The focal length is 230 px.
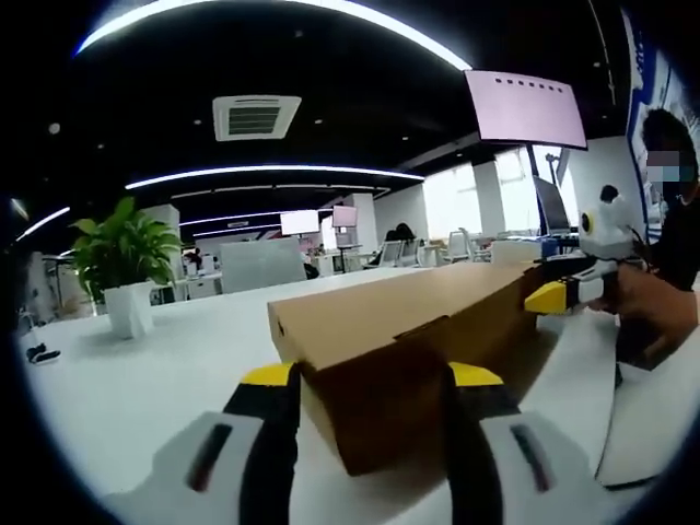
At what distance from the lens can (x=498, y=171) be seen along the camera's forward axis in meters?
4.113

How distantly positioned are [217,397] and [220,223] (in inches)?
247.53

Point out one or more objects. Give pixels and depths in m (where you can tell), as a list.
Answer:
- person (678,219)
- brown cardboard shoe box (416,317): 0.131 m
- white sheet (645,416)
- potted plant (126,273)
- white table (142,383)

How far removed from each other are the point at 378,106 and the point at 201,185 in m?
3.853

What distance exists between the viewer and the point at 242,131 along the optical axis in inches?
84.52

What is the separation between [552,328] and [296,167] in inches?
172.76

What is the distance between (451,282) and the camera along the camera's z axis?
0.686 ft

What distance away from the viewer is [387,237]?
3.308 meters

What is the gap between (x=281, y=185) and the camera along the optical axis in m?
5.007

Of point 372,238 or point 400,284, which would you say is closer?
point 400,284

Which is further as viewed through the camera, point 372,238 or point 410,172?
point 372,238

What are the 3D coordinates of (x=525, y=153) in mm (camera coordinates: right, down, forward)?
(3274, -2311, 3508)

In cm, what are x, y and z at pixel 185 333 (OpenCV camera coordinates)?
(-41.0, 15.2, 38.2)

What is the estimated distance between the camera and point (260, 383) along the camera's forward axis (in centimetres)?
8.5

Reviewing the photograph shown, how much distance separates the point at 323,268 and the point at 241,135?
11.976 ft

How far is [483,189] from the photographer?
175.96 inches

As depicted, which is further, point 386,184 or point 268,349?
point 386,184

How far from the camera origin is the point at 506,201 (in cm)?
410.1
